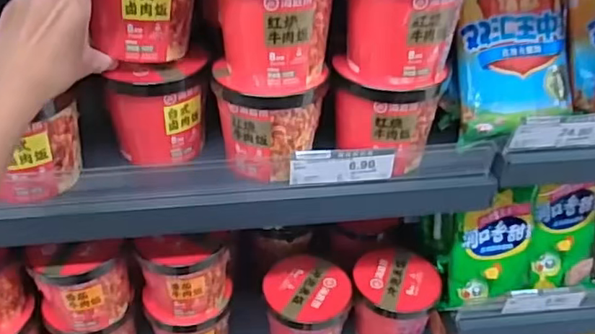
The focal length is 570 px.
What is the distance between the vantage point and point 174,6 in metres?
0.50

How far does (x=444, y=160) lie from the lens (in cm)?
60.2

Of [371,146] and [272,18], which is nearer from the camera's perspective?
[272,18]

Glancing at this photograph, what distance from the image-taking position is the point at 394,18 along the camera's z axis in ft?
1.58

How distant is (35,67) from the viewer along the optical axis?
409 mm

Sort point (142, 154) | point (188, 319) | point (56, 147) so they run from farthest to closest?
point (188, 319) > point (142, 154) > point (56, 147)

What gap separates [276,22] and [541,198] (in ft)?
1.49

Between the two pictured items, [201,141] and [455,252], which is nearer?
[201,141]

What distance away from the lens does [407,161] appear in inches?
22.47

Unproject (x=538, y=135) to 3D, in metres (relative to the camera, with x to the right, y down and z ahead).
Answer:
(0.233, -0.031, 0.561)

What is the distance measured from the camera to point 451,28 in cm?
50.7

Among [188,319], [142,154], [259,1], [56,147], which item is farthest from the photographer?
[188,319]

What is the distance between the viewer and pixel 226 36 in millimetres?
513

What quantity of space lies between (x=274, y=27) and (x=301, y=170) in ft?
0.46

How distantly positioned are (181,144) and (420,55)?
246 mm

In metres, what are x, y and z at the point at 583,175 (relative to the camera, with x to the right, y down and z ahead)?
(0.360, 0.011, 0.733)

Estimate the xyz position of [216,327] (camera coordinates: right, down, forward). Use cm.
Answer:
(-10.1, 20.0, 70.5)

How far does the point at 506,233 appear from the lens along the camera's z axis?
2.319ft

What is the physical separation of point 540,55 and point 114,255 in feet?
1.63

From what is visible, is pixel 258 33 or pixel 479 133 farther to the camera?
pixel 479 133

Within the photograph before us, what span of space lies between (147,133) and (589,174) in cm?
54.7

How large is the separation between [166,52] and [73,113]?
10.4 centimetres

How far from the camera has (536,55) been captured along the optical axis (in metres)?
0.58
